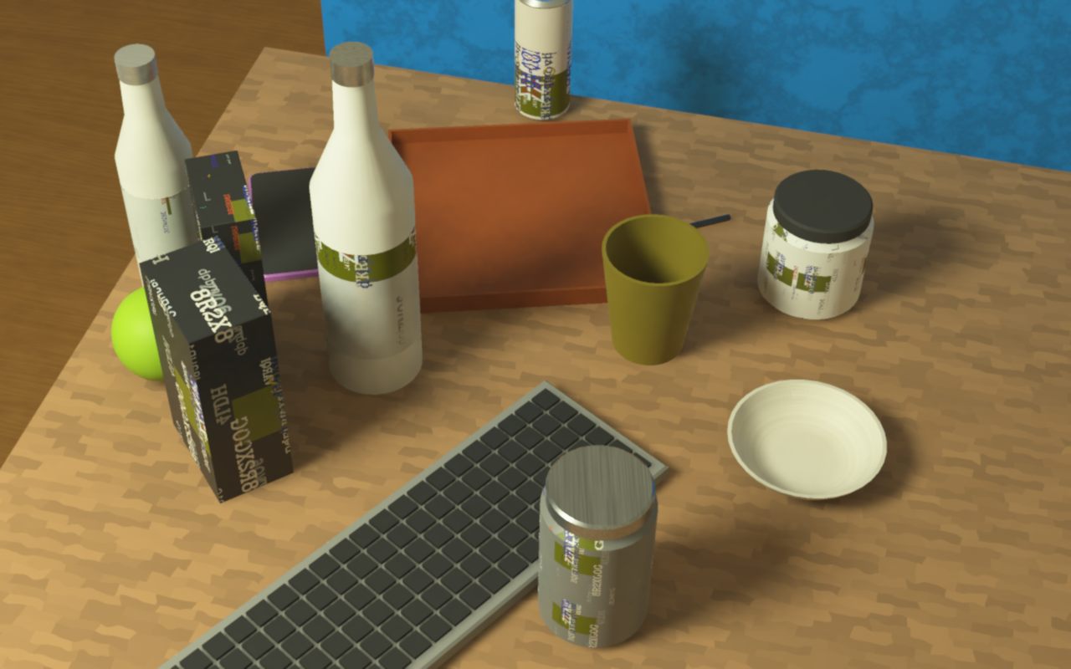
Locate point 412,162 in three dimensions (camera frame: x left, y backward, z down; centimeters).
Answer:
(11.4, -150.4, -15.9)

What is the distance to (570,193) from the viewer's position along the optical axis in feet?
4.840

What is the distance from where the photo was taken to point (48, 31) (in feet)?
10.412

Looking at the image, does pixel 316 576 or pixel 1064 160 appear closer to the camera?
pixel 316 576

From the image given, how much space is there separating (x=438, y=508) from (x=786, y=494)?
257 millimetres

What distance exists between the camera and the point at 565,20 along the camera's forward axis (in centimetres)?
148.0

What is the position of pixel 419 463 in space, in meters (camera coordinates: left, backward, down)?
(0.089, -1.249, 0.099)

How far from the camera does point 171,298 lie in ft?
3.699

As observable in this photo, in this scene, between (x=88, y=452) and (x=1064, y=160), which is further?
(x=1064, y=160)

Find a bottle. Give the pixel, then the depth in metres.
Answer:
(366, 238), 1.183 metres

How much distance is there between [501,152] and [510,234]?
0.380 feet

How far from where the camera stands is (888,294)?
54.72 inches

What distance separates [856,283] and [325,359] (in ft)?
1.451

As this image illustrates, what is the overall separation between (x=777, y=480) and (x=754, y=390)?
0.249 feet

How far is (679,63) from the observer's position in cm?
176.0

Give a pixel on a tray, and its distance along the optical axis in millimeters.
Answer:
(519, 210), 1458 millimeters

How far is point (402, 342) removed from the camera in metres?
1.272

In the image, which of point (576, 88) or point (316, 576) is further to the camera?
point (576, 88)

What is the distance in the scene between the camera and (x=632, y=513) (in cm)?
104.4
